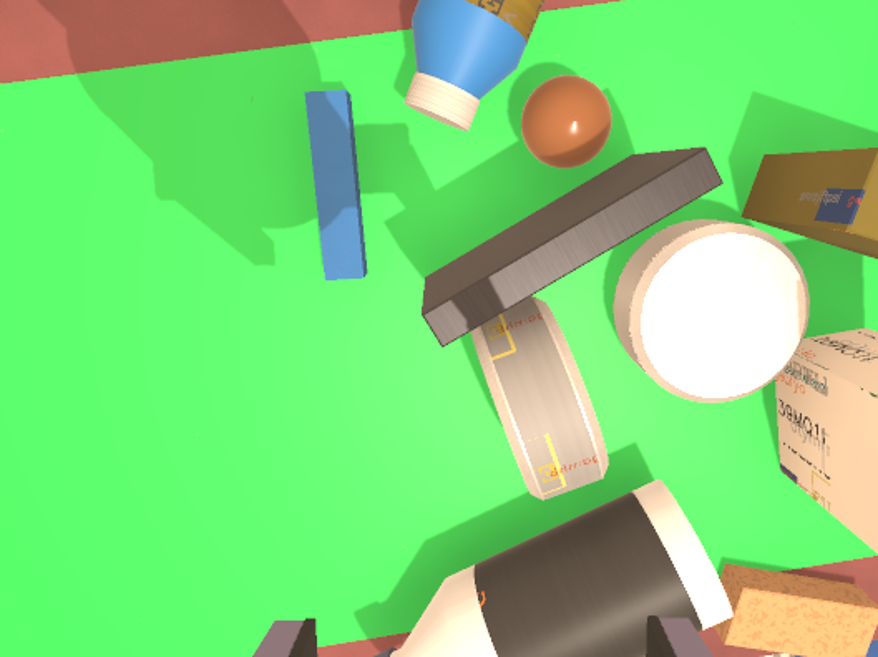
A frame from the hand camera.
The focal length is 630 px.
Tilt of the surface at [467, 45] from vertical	61 deg
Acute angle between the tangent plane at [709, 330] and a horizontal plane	0 deg
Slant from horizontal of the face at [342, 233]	0 deg
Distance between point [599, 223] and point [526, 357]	2.3 in
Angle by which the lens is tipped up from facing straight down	14 deg
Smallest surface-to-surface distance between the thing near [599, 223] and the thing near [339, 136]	1.1 in
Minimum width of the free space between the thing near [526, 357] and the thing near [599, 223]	0.3 in
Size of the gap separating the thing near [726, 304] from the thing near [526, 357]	1.3 in
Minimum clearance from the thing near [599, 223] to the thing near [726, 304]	0.9 in
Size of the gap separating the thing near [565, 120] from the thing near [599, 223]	0.4 in
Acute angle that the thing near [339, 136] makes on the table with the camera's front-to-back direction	3 deg
